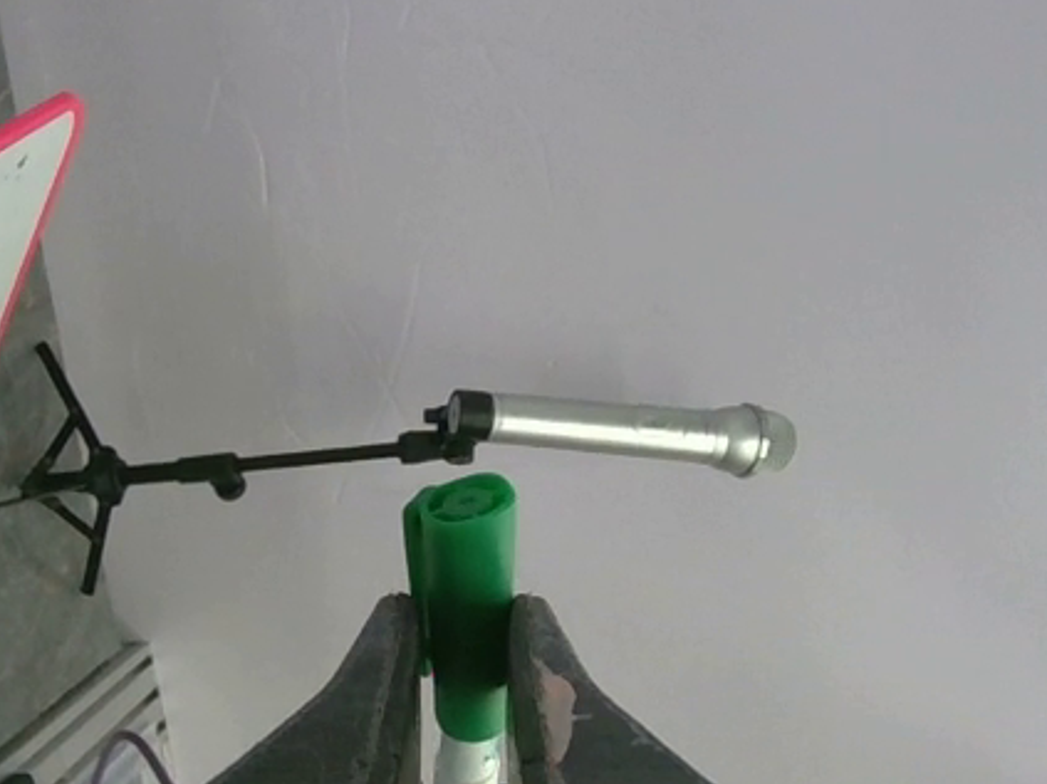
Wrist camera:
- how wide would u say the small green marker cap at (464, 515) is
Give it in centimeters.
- ~1.2 cm.
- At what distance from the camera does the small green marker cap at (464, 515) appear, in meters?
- ~0.134 m.
